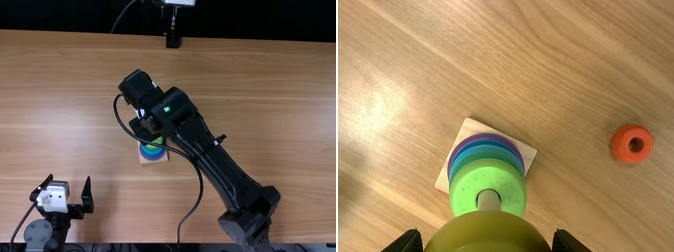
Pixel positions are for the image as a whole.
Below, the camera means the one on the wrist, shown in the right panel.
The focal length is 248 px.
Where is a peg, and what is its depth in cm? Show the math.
Position in the image: (489, 200)
Edge pixels: (477, 200), (500, 200)
Apparent span = 500 - 477 = 23 px
Actual span ≈ 1.4 cm
Depth = focal length · actual span / apparent span = 248 · 1.4 / 23 = 15.1 cm
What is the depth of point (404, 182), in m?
0.281
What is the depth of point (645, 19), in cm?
26.3
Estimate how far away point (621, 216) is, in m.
0.299
